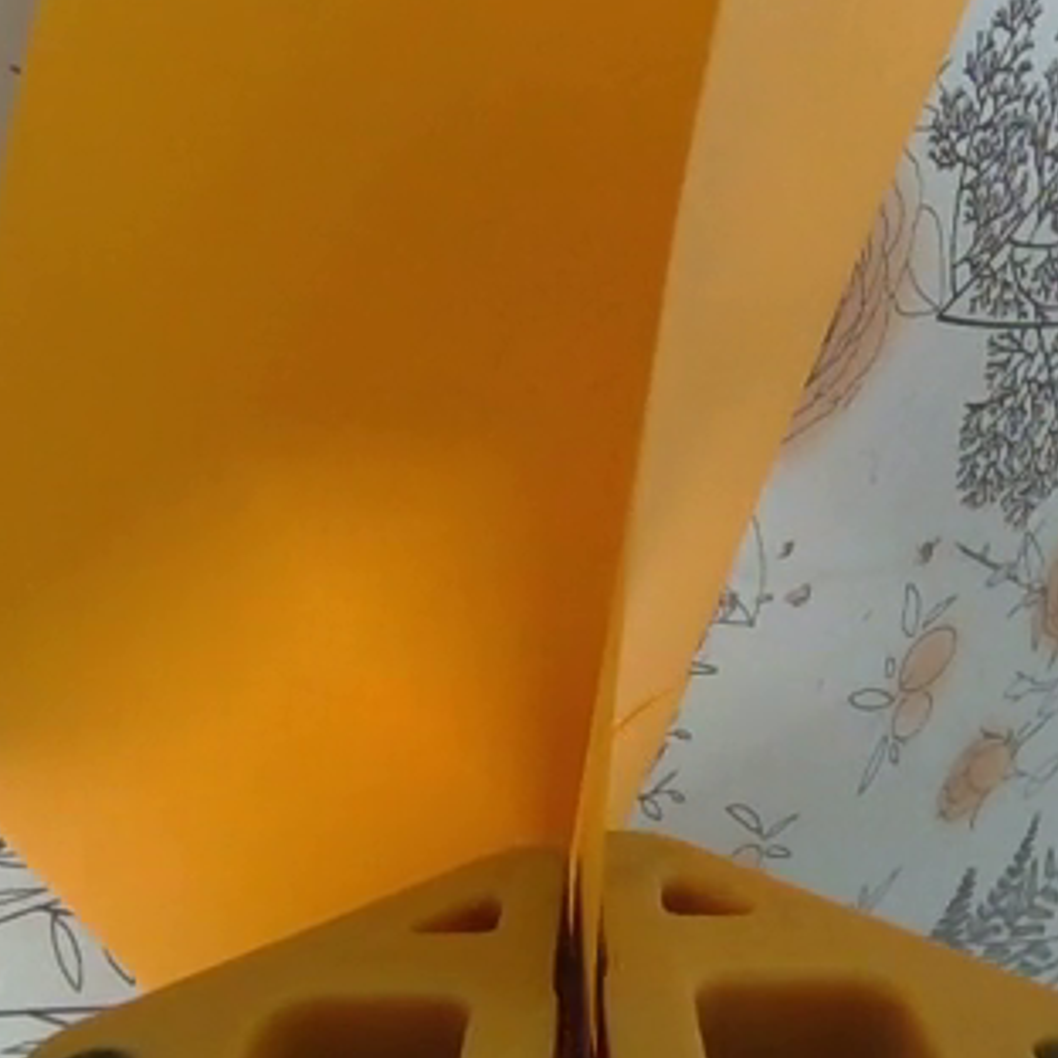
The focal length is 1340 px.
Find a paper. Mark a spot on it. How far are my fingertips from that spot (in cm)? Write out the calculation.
Where the fingertips would meet: pixel (582, 904), depth ≈ 9.3 cm
Paper: pixel (279, 551), depth ≈ 10.7 cm
Forward = object depth − fingertip depth = 10.7 − 9.3 = 1.4 cm
Right of the fingertips ≈ -2.4 cm
Down from the fingertips ≈ -2.3 cm
Total distance = √(forward² + right² + down²) = √(1.4² + (-2.4)² + (-2.3)²) = 3.6 cm
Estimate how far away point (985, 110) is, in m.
0.159
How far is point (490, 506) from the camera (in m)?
0.110
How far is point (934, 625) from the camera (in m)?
0.199
